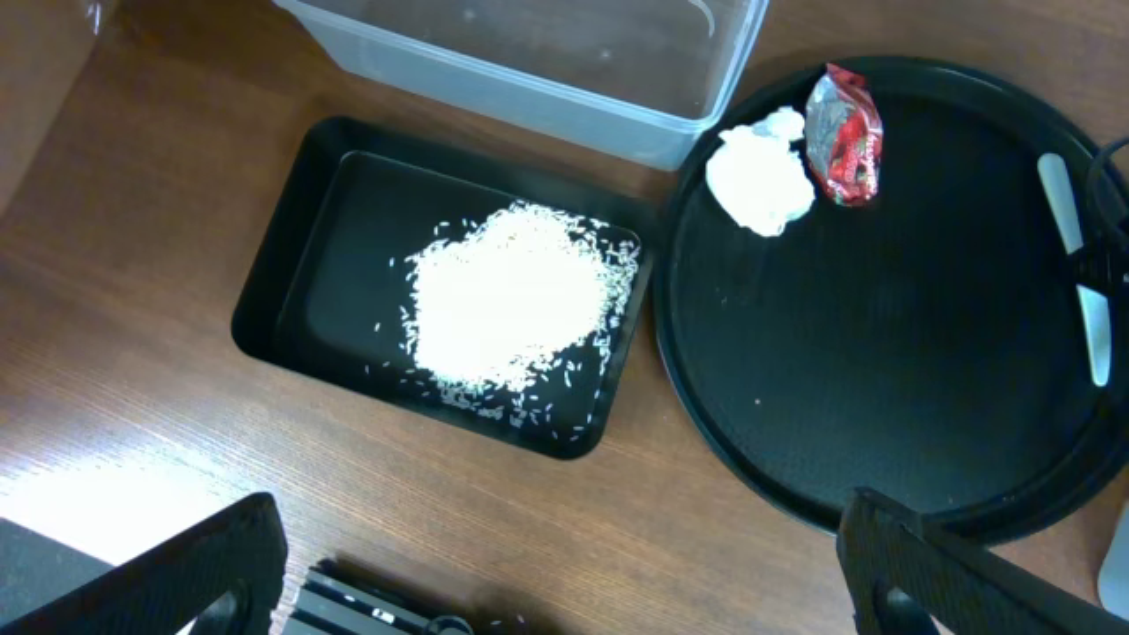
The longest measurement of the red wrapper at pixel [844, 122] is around 0.097 meters.
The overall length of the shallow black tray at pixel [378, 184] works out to 0.275 meters.
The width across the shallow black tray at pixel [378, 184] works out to 0.195 meters.
